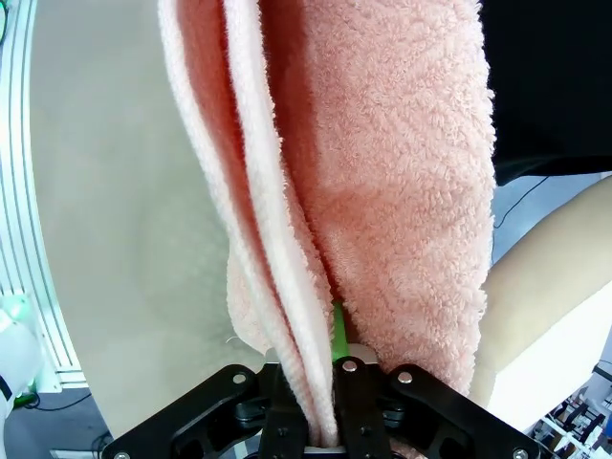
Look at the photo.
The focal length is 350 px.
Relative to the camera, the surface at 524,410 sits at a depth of 97.0 cm.
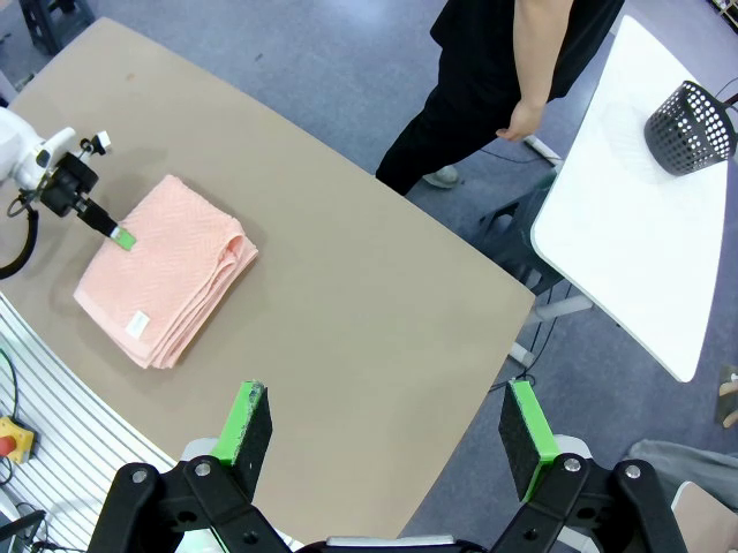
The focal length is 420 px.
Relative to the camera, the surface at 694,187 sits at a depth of 96.5 cm.
